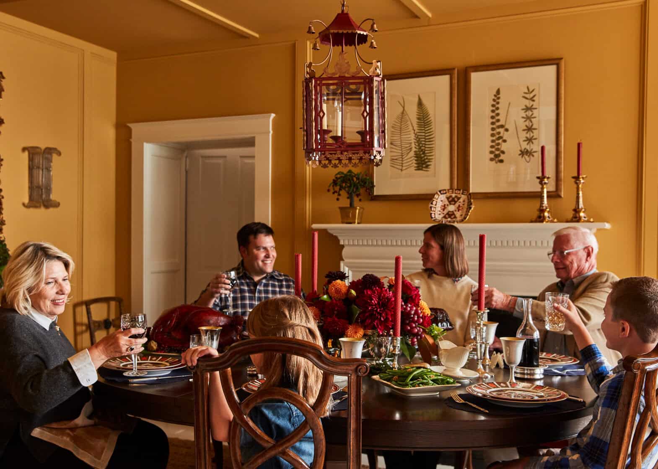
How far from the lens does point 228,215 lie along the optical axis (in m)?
5.57

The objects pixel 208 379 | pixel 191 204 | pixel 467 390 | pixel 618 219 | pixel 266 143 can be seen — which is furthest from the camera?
pixel 191 204

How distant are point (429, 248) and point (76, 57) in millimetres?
3167

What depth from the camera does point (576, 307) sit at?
278 cm

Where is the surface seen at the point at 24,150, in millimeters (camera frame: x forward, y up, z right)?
(4559, 569, -2059)

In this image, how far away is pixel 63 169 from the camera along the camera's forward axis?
15.9 feet

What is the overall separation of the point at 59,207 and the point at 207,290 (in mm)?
2199

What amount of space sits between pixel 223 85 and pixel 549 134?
2349 millimetres

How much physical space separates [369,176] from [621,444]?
3089mm

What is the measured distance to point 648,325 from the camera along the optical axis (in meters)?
1.72

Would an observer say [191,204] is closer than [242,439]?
No

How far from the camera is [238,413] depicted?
1.46 metres

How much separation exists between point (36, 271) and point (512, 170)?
293cm

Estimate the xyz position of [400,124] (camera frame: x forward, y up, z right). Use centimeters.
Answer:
(444, 72, 47)

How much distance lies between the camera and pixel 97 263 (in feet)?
17.0

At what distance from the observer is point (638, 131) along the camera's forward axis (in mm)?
3877

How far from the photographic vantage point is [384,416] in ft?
5.57

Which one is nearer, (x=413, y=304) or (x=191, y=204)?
(x=413, y=304)

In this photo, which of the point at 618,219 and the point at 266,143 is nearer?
the point at 618,219

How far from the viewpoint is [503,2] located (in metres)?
4.09

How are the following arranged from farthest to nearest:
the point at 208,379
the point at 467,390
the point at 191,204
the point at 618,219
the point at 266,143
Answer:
the point at 191,204, the point at 266,143, the point at 618,219, the point at 467,390, the point at 208,379

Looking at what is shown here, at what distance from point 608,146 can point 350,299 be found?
246 centimetres

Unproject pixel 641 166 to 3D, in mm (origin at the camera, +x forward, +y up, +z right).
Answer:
(3852, 390, 1785)
